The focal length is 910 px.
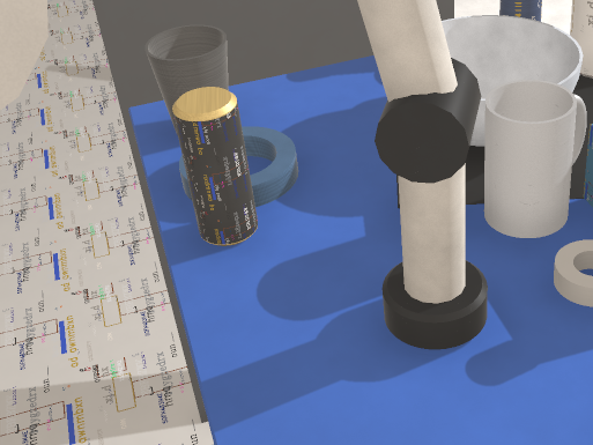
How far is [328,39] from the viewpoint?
1.36 metres

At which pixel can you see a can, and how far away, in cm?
[216,164], 75.3 cm

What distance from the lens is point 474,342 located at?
675 mm

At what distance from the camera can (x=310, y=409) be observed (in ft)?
2.11

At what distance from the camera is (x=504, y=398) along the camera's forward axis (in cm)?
62.8

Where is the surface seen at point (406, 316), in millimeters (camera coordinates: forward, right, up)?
(661, 81, -69)

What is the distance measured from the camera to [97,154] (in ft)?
8.47

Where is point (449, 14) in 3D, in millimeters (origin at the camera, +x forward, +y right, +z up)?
(1385, 235, 321)

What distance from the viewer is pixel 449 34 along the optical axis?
95.4 cm

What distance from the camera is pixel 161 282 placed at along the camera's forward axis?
82.15 inches

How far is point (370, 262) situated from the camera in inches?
30.14
